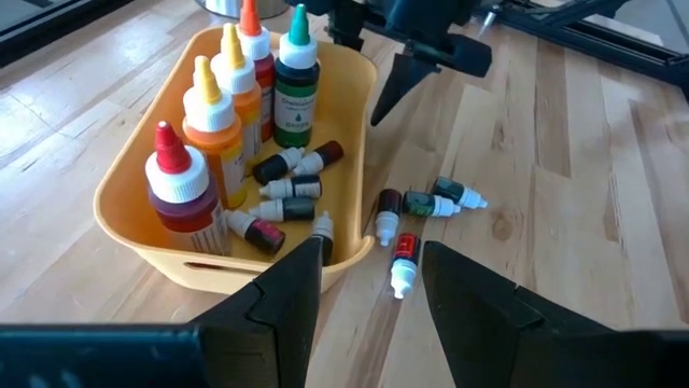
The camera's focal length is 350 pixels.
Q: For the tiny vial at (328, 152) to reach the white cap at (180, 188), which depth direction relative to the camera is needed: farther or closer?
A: Closer.
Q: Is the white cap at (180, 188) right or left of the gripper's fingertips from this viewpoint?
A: Left.
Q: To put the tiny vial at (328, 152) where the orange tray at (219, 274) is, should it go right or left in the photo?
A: Left.
